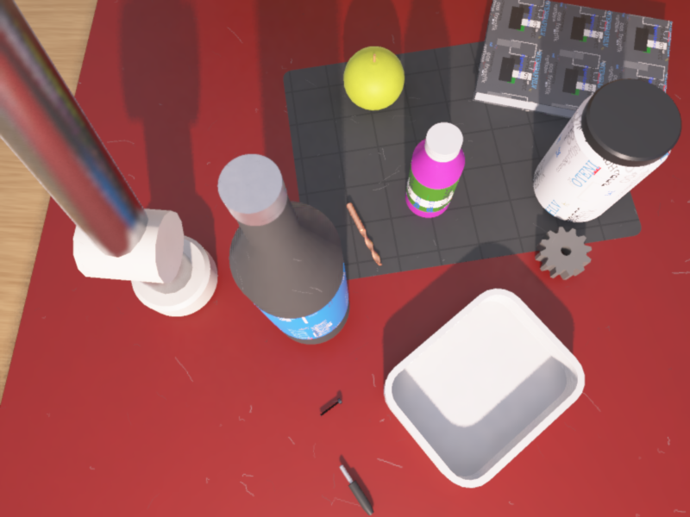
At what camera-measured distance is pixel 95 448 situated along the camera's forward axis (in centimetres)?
50.8

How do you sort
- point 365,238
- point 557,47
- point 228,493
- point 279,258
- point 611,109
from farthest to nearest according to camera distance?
point 557,47
point 365,238
point 228,493
point 611,109
point 279,258

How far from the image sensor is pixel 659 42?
1.929 feet

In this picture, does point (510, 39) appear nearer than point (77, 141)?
No

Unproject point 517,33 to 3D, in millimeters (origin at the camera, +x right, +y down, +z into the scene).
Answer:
(192, -251, 598)

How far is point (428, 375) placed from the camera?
1.683ft

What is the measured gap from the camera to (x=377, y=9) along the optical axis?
63.5cm

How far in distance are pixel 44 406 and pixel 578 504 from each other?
0.508m

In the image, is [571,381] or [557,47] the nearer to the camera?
[571,381]

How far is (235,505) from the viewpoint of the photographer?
49.0 cm

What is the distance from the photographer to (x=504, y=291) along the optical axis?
19.86 inches

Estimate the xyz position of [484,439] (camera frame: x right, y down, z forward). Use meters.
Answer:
(0.129, 0.168, 0.495)

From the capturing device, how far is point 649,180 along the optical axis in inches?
22.16

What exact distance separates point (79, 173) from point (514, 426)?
417 mm

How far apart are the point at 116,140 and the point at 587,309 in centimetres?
53.1

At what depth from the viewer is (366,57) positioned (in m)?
0.548

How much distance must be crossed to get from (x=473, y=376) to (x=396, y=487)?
0.125 meters

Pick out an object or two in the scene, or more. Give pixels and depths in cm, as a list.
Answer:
- gear (569,249): 52.9 cm
- plug (358,493): 48.1 cm
- tray (483,387): 50.8 cm
- bottle (284,252): 30.7 cm
